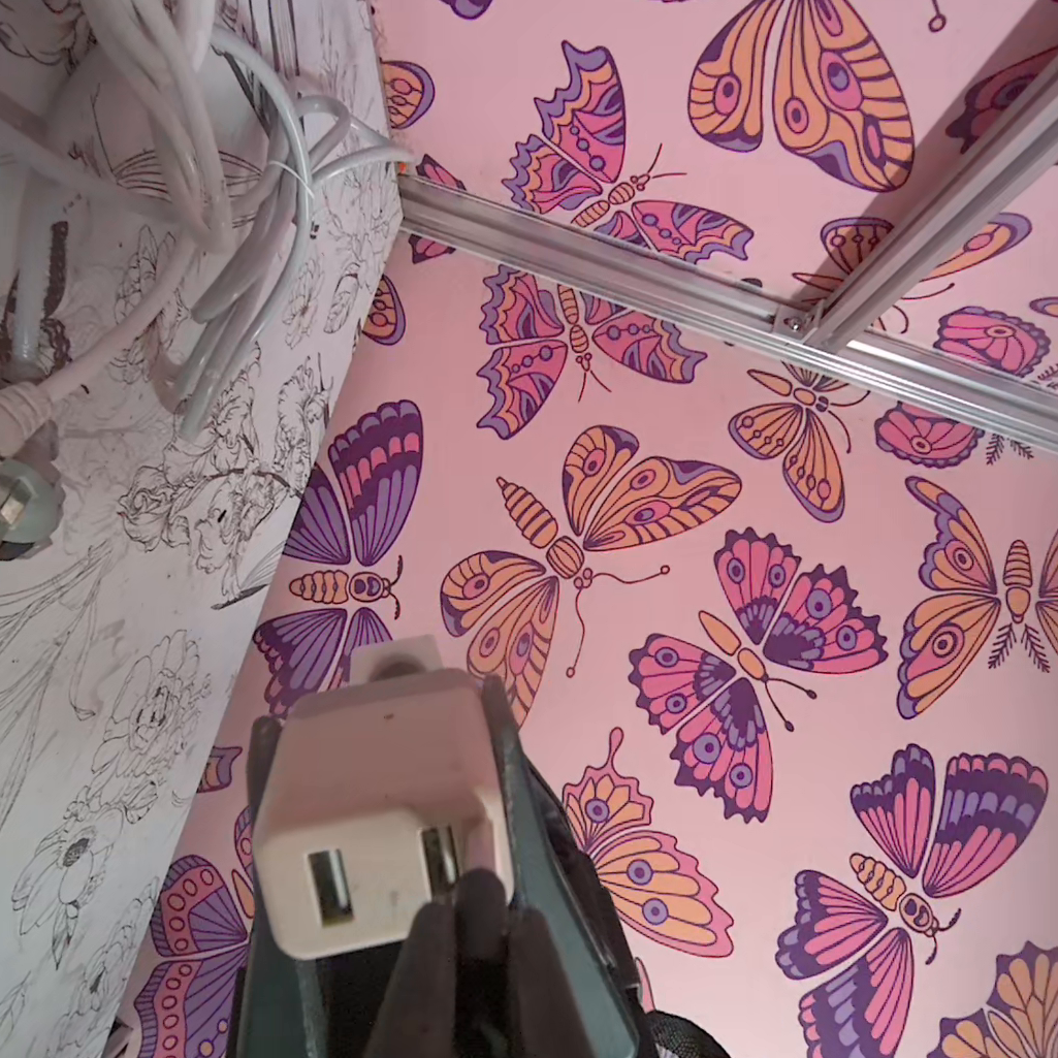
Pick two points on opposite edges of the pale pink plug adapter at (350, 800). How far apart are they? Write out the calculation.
Physical size ≈ 4.0 cm
Edge pixels: (255, 820), (496, 772)
Size in the image = √((496 − 255)² + (820 − 772)²) = 246 px
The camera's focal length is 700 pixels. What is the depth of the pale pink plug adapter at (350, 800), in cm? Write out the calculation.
Distance = focal length × physical size ÷ size in the image = 700 × 4.0 ÷ 246 = 11.4 cm
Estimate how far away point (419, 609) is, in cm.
63.4
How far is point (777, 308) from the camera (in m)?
0.645
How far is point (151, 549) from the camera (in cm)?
38.0
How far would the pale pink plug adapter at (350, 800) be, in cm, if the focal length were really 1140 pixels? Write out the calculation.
Distance = focal length × physical size ÷ size in the image = 1140 × 4.0 ÷ 246 = 18.5 cm
